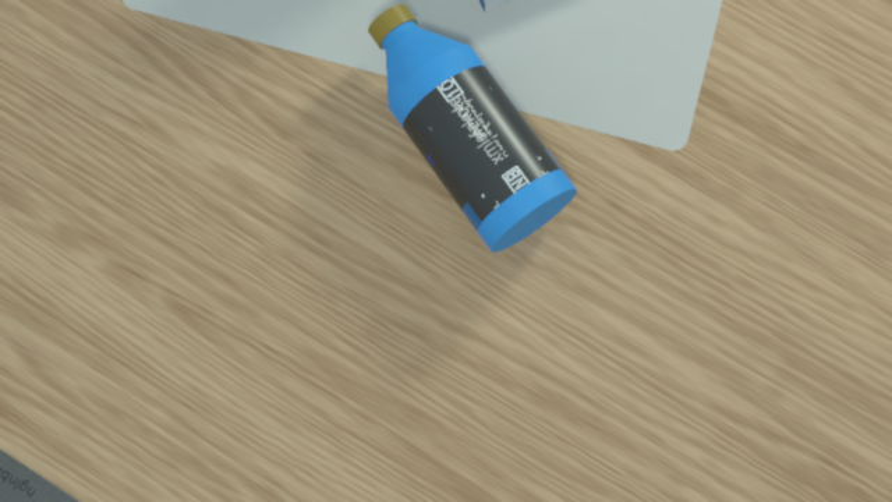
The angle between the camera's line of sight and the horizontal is 76°.
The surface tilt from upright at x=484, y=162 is 72°.
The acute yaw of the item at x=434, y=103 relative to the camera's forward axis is 35°.
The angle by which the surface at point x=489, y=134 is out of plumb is 85°.
